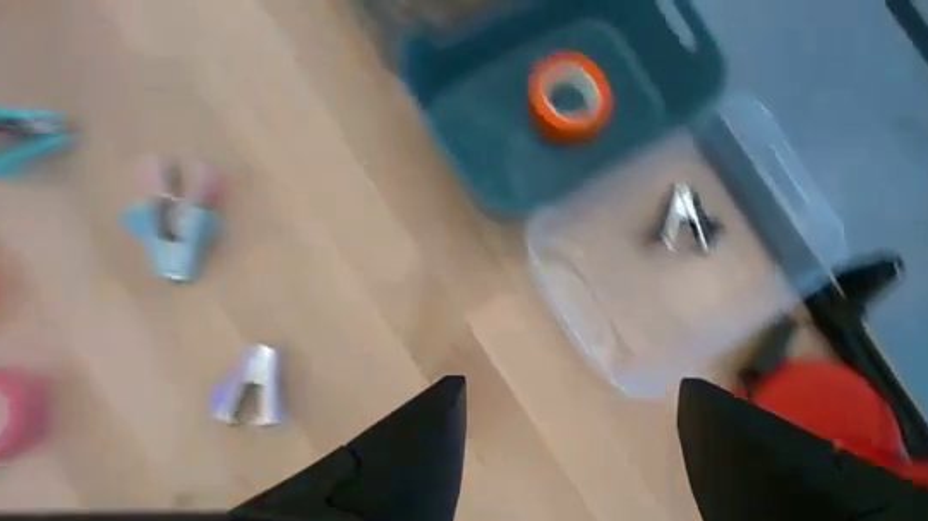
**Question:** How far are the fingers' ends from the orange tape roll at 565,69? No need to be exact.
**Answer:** around 37 centimeters

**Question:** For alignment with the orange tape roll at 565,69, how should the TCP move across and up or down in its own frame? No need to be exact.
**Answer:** 2 centimeters right, 8 centimeters up

